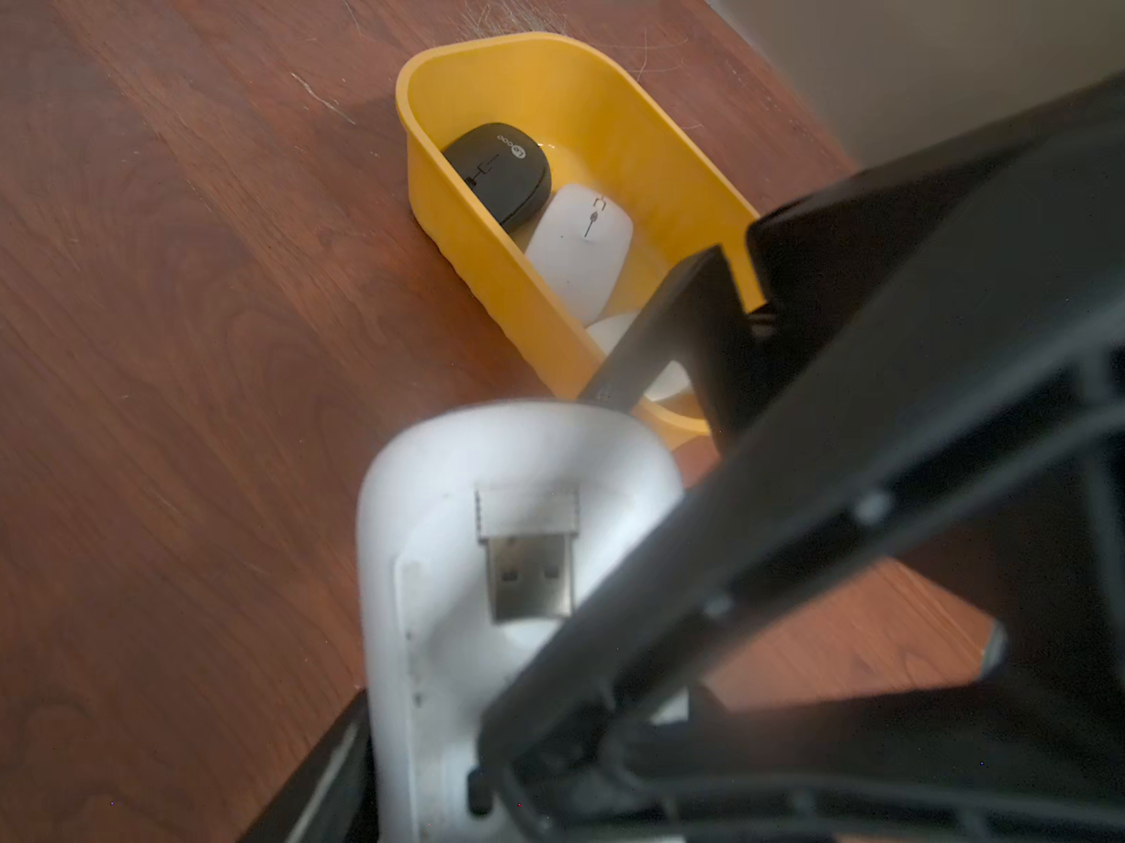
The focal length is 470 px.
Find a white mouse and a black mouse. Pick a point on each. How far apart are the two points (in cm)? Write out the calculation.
White mouse: pixel (576, 250), depth ≈ 29.2 cm
Black mouse: pixel (497, 159), depth ≈ 28.9 cm
Offset in the image plane ≈ 7.1 cm
Depth offset = 29.2 − 28.9 = 0.3 cm
Distance = √(offset in the image plane² + depth offset²) = √(7.1² + 0.3²) = 7.1 cm
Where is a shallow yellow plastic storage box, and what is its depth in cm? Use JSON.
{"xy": [539, 83], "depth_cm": 31.7}
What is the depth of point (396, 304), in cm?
26.2
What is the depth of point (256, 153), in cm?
27.6
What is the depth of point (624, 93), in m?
0.310
